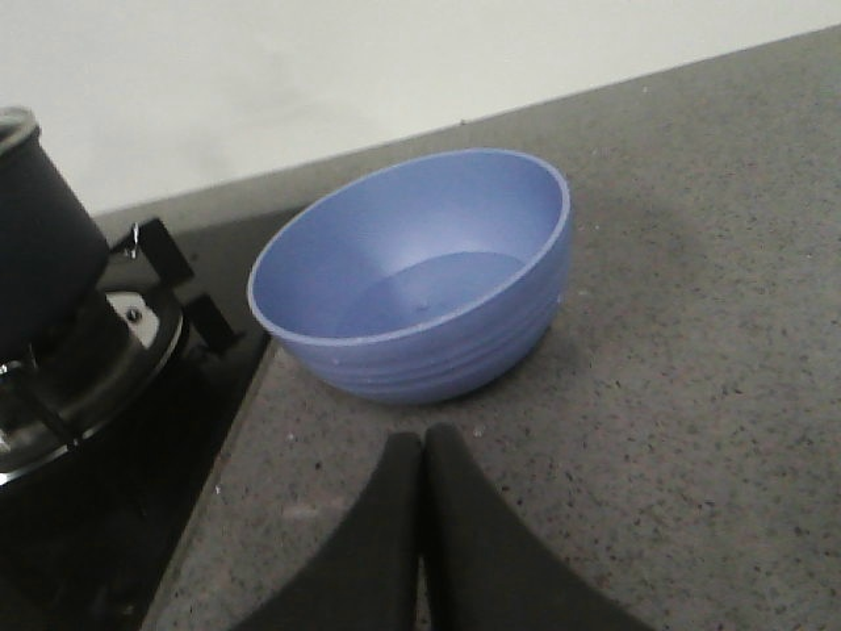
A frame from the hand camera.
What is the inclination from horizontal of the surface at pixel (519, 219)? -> 70°
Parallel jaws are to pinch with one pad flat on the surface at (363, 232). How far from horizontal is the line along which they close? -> 15°
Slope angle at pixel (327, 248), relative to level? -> 72°
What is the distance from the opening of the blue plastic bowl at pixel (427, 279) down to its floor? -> 6.5cm
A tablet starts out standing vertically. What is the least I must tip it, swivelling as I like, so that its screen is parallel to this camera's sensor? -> 36°
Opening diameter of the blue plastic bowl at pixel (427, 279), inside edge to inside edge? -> 13.7cm
